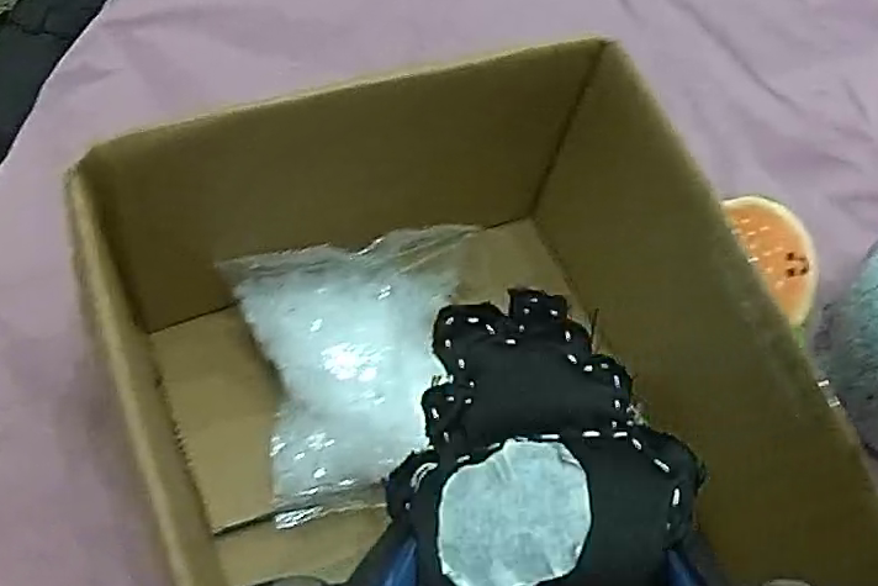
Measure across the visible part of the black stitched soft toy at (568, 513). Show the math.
True size: about 4.8 cm
Endpoints: (394, 473), (681, 540)
Size in pixels = sqrt((681 - 394)^2 + (540 - 473)^2) = 295 px
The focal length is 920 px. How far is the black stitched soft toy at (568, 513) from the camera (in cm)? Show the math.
Distance from the camera = focal length * true size / size in pixels = 920 * 4.8 / 295 = 15.0 cm
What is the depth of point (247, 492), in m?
0.263
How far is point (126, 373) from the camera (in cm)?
18.3
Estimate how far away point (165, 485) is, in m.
0.184
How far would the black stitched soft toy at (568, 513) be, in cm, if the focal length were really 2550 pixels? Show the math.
Distance from the camera = focal length * true size / size in pixels = 2550 * 4.8 / 295 = 41.5 cm
